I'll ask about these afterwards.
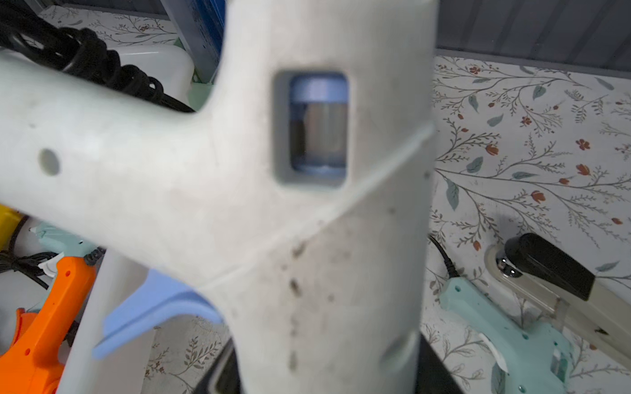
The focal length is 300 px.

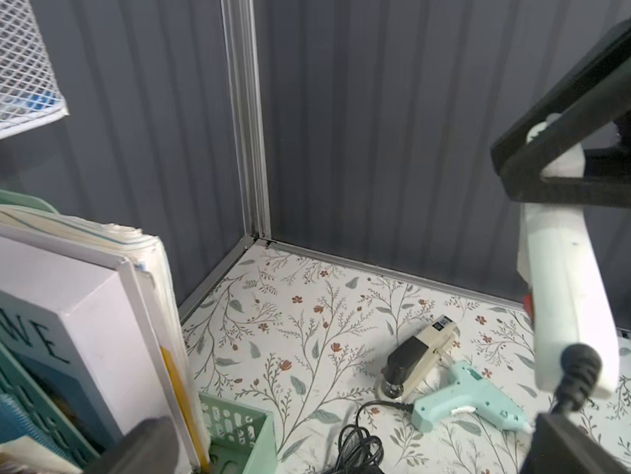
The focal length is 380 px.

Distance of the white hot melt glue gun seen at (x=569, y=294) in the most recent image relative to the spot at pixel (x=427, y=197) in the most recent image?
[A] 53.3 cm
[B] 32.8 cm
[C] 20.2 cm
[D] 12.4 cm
[A]
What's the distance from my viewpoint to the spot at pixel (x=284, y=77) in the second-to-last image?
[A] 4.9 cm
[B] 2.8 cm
[A]
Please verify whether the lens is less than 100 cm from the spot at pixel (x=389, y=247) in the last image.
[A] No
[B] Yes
[B]
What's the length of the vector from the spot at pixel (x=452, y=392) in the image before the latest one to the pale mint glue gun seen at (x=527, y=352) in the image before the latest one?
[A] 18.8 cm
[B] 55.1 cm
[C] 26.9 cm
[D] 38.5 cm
[C]
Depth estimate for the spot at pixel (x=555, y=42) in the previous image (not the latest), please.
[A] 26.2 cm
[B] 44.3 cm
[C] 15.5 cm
[B]
